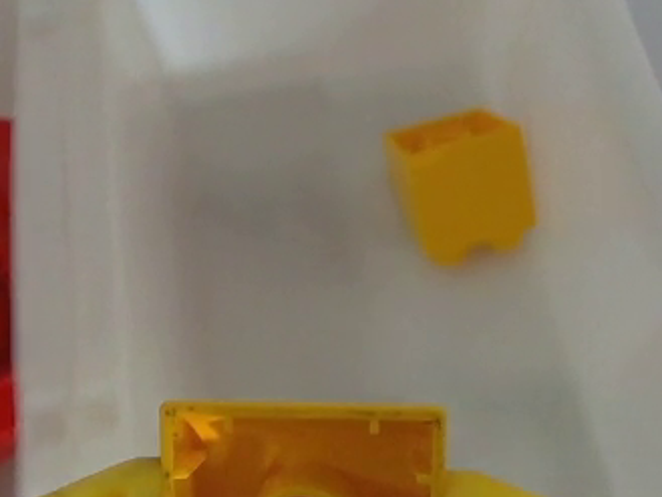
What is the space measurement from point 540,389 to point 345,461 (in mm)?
144

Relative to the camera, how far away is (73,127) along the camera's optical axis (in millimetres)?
161

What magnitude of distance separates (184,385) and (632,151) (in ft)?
0.399

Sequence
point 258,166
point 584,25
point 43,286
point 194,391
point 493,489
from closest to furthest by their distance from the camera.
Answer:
point 493,489 < point 43,286 < point 584,25 < point 194,391 < point 258,166

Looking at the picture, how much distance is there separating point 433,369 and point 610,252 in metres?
0.063

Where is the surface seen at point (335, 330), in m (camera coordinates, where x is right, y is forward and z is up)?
(0.001, 0.222, -0.023)

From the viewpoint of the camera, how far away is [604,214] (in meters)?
0.173

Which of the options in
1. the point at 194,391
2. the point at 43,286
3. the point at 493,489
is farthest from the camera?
the point at 194,391

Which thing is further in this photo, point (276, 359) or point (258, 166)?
point (258, 166)

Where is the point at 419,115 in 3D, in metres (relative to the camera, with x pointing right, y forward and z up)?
(0.027, 0.245, 0.041)

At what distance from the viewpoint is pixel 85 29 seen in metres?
0.171

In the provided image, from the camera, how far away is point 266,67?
0.799ft

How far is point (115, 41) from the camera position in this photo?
176mm

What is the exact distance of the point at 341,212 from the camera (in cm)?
23.5

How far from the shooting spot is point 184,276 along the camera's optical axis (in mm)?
226

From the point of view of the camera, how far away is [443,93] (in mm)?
248

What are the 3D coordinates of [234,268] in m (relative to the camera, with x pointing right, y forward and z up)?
(-0.028, 0.230, -0.006)

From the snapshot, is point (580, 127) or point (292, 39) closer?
point (580, 127)

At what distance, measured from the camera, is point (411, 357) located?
21.8 cm

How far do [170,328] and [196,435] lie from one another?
0.119 meters

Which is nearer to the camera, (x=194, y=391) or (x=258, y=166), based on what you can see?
(x=194, y=391)

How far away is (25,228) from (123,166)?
0.024 meters

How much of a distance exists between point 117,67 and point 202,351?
8.4cm
